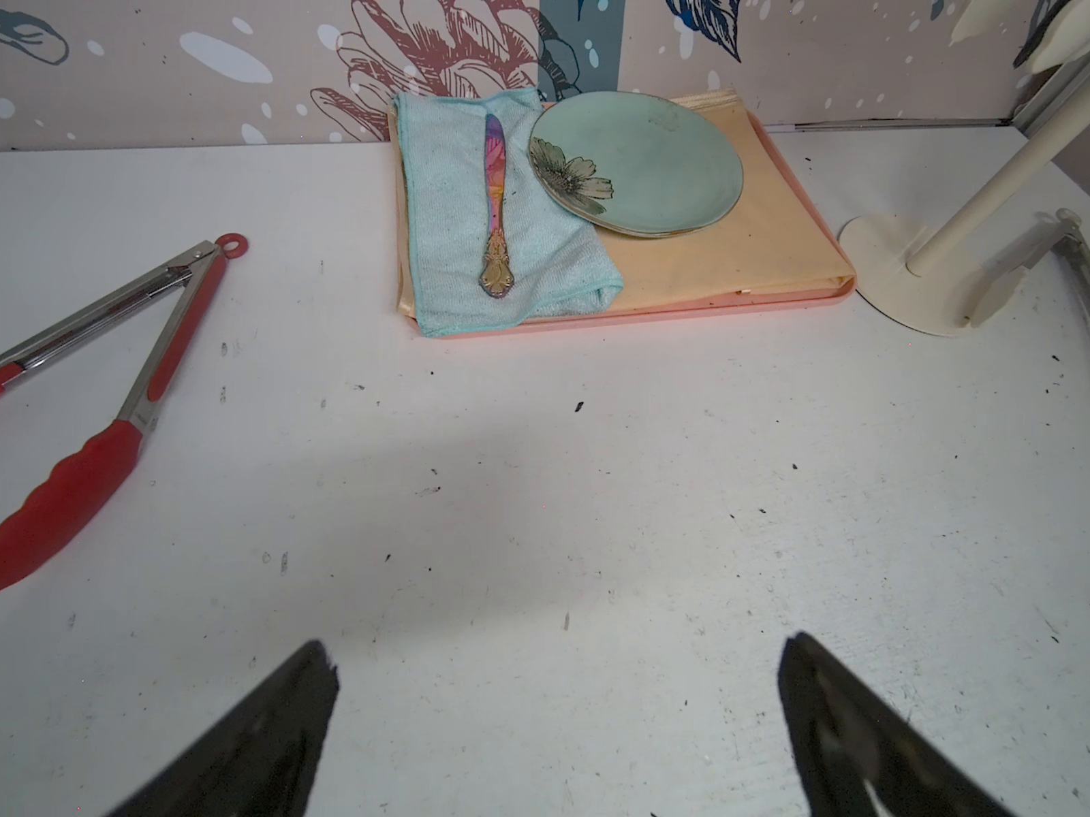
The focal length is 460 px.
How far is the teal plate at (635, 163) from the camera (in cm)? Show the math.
Actual span ≈ 19.7 cm
Edge pixels: (532, 131), (739, 195)
Span in pixels = √((739 − 532)² + (195 − 131)²) = 217 px
Distance = focal length × actual span ÷ span in pixels = 460 × 19.7 ÷ 217 = 41.8 cm
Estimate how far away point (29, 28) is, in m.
0.358
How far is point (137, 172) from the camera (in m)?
0.387
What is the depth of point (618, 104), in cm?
46.8
